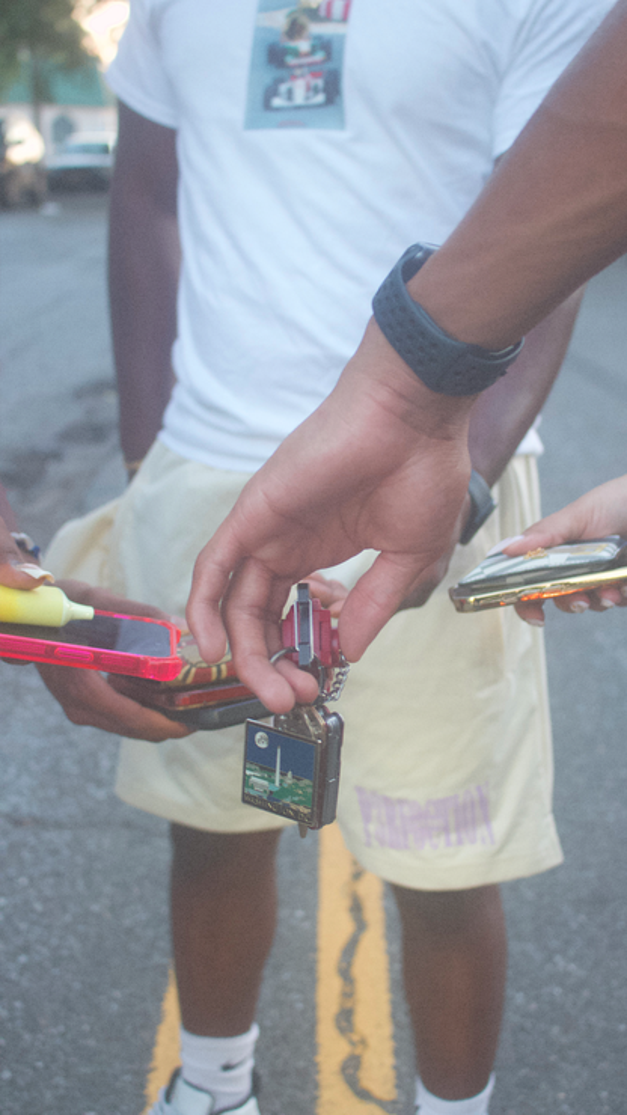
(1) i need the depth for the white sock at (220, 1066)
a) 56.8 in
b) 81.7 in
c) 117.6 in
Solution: a
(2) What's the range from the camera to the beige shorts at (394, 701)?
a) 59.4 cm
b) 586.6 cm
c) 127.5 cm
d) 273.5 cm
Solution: c
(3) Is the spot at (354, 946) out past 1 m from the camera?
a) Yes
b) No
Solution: a
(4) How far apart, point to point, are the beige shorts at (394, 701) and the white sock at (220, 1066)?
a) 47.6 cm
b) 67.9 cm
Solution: a
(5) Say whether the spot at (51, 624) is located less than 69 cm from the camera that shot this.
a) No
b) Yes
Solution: a
